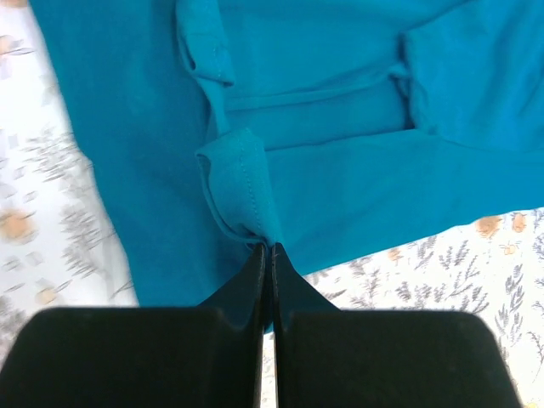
what depth is the spot at 379,235 at
(in cm) Answer: 27 centimeters
For this image, determine the depth of the spot at 234,289. (in cm) Answer: 9 centimeters
How far would I have to move to get from the spot at 379,235 to the spot at 469,254 in a straight line (cm)? Answer: 10 centimeters
The spot at 294,303 or the spot at 291,189: which one is nearer the camera? Answer: the spot at 294,303
Depth estimate for the spot at 469,254, please. (in cm) Answer: 30 centimeters
Give me the depth of the spot at 257,280. (in cm) Answer: 10 centimeters
Looking at this photo, what's the depth of the spot at 83,81 (cm)? Answer: 20 centimeters
Using depth, how far is the spot at 83,81 from the spot at 291,189 (cm)? Answer: 15 centimeters
